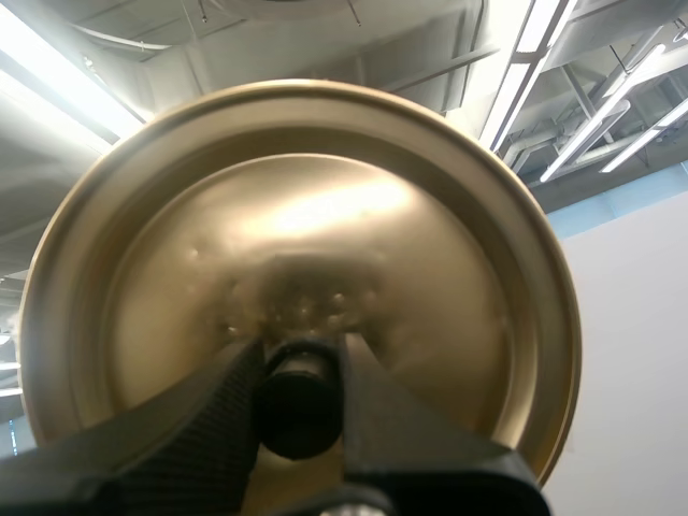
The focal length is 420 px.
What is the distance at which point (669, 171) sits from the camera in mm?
5394

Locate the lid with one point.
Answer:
(430, 257)

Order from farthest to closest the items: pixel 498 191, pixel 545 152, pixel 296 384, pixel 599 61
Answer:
pixel 545 152 > pixel 599 61 > pixel 498 191 > pixel 296 384

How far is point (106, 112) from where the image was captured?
156.4 centimetres

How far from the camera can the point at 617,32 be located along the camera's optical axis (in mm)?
2638

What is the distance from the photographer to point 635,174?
5451 millimetres

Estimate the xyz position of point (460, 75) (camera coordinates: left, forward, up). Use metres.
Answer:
(-0.646, 2.467, 1.075)

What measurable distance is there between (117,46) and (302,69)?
0.904 metres

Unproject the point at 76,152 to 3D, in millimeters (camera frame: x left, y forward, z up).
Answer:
(1341, 2021, 512)

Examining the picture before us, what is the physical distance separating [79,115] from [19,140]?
573 millimetres

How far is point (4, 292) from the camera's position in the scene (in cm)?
396.5

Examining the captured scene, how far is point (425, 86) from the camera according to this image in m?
2.443

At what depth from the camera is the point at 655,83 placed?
4912 mm

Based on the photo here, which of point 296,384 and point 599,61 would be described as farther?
point 599,61

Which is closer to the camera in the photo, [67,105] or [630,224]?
[630,224]

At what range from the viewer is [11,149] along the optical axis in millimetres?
1881

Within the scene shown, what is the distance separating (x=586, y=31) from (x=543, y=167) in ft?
10.872

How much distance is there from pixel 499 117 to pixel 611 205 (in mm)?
3523
